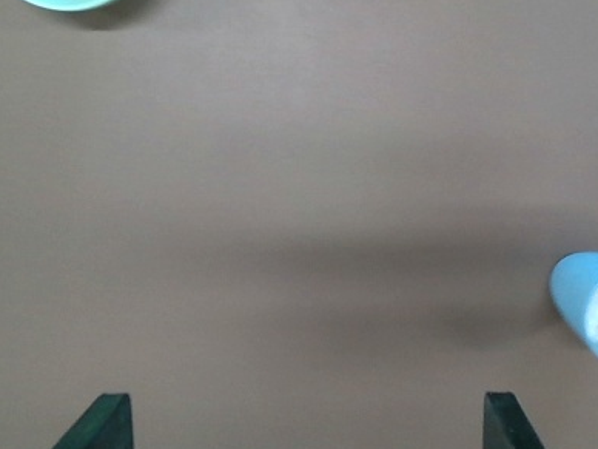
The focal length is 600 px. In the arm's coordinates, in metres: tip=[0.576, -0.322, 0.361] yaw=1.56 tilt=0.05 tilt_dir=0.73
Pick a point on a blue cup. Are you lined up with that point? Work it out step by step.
Blue cup: at (580, 273)
Spot straight below the gripper: (322, 197)
Gap right in the image ≈ 0.213 m
Gap up in the image ≈ -0.060 m
Image right, in the arm's axes = (cos(yaw), sin(yaw)) = (cos(1.56), sin(1.56)) = (0.011, 1.000)
Image up, in the arm's axes = (-sin(yaw), cos(yaw)) = (-1.000, 0.011)
Move = gap right × image right + gap up × image up = 0.213 × (0.011, 1.000) + (-0.060) × (-1.000, 0.011) = (0.062, 0.212) m
New position = tip + move = (0.576, -0.322) + (0.062, 0.212) = (0.638, -0.110) m
Distance to move = √(0.062² + 0.212²) = 0.221 m
Lined up (within 0.02 m)? 0.221 ≥ 0.02, so no
